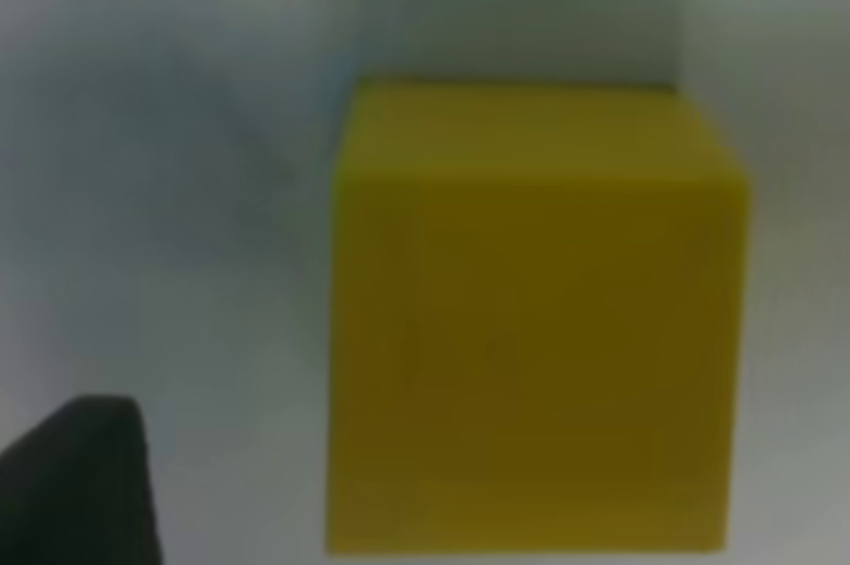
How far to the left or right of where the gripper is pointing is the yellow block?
Left by 0.6 cm
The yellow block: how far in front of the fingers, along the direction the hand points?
~1.1 cm
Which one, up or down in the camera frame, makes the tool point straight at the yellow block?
Up
